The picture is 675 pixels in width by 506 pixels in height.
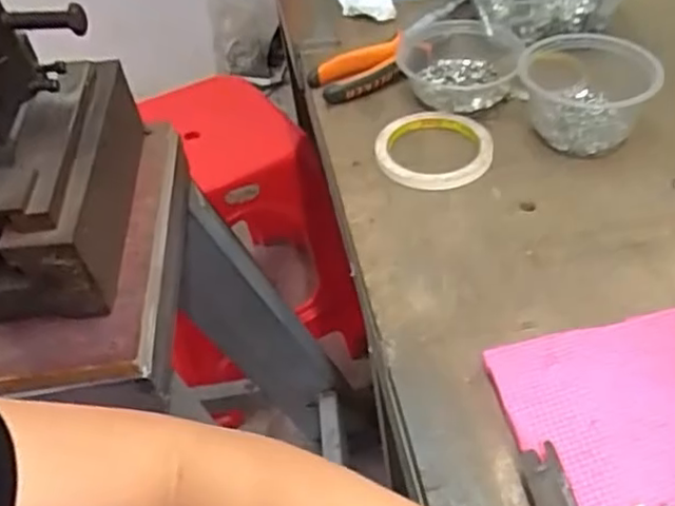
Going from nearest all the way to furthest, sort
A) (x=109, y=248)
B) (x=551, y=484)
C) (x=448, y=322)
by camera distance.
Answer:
(x=551, y=484) < (x=448, y=322) < (x=109, y=248)

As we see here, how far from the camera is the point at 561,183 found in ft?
1.77

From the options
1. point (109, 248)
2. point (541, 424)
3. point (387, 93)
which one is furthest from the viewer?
point (387, 93)

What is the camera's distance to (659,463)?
1.166 ft

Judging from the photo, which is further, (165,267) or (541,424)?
(165,267)

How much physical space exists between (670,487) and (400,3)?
59.6 centimetres

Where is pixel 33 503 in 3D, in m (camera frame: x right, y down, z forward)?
(-0.105, 0.089, 0.264)

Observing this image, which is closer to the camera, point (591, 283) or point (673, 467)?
point (673, 467)

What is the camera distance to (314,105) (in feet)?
2.17

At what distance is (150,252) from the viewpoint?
0.60 metres

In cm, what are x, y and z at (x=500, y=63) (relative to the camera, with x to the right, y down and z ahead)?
(15.3, -17.6, 63.6)

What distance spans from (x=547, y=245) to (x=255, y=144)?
2.195 feet

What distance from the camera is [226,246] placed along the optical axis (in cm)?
82.8

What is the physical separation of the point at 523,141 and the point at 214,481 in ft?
1.31

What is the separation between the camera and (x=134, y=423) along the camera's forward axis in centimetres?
33.0

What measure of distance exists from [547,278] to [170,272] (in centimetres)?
32.5

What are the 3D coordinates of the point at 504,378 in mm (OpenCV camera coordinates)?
(102, 76, 408)

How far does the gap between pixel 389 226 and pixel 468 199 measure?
0.07 meters

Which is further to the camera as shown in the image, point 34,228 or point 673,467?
point 34,228

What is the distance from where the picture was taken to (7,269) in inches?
20.22

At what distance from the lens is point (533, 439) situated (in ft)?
1.24

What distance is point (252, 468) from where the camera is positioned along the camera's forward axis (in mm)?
313

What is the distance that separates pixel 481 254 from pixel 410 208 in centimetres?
7.4
